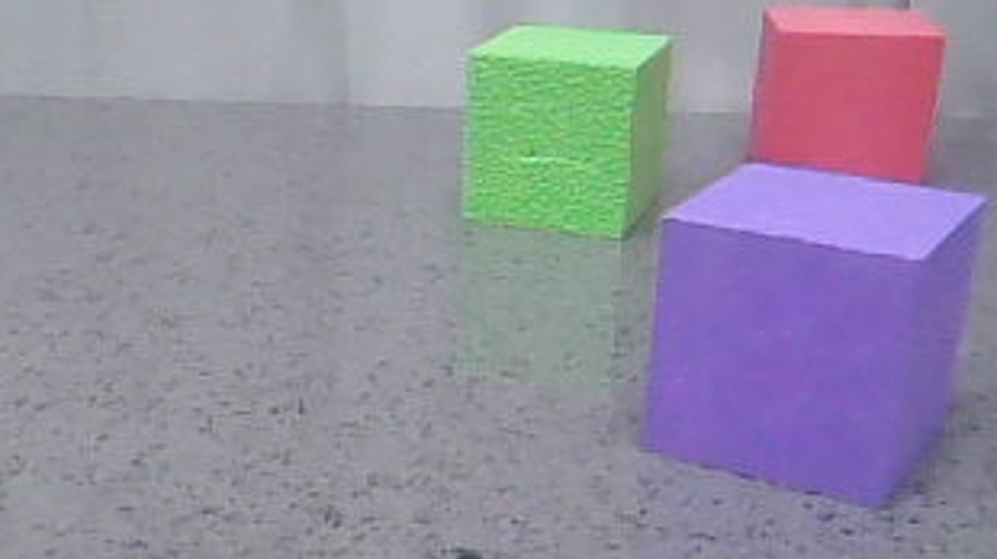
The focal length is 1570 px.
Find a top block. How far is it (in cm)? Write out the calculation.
Position in the image: (850, 78)
Edge pixels: (755, 77), (937, 100)
Apparent span = √((937 − 755)² + (100 − 77)²) = 183 px
Physical span ≈ 6.8 cm
Distance from the camera = focal length × physical span ÷ apparent span = 1570 × 6.8 ÷ 183 = 58.3 cm
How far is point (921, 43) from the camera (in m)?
0.594
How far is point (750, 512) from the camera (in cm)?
35.9
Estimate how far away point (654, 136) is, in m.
0.576
